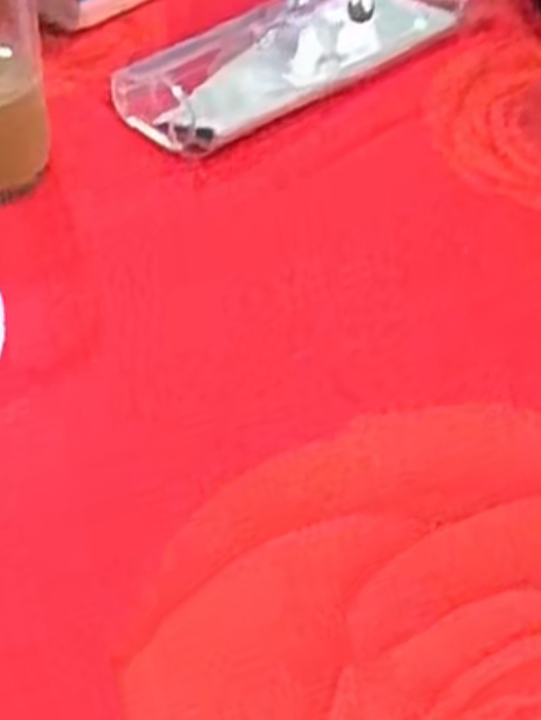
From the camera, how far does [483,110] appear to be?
44.7 cm

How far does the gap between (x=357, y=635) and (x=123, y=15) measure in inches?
11.66

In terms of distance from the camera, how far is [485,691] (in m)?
0.285

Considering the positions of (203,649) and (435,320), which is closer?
(203,649)

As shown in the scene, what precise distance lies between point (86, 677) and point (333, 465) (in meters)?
0.095

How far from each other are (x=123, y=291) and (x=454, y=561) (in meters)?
0.141

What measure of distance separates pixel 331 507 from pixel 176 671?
2.59 inches

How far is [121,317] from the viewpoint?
37.3cm

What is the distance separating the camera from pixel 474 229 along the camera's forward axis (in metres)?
0.399

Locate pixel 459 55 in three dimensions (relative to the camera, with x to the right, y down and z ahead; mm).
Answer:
(70, -112, 464)

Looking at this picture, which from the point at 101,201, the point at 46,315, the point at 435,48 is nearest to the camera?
the point at 46,315

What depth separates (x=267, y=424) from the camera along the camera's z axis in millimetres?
342

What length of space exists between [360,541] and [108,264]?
13.4cm

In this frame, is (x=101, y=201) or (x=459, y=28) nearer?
(x=101, y=201)

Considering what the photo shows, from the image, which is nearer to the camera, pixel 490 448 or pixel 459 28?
pixel 490 448

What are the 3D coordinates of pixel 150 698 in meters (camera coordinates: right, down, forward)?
(-0.030, 0.086, 0.285)

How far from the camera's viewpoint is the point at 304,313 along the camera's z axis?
1.226ft

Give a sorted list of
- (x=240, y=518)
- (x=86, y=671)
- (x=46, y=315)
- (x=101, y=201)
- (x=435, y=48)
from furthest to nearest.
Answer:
(x=435, y=48) > (x=101, y=201) > (x=46, y=315) > (x=240, y=518) > (x=86, y=671)

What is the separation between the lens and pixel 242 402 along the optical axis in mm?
346

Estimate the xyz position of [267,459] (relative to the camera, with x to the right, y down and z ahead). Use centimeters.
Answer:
(-0.1, 2.9, 33.4)

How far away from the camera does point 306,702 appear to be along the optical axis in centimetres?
28.2

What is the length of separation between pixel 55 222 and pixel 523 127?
174 millimetres

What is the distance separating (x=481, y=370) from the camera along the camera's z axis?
359mm
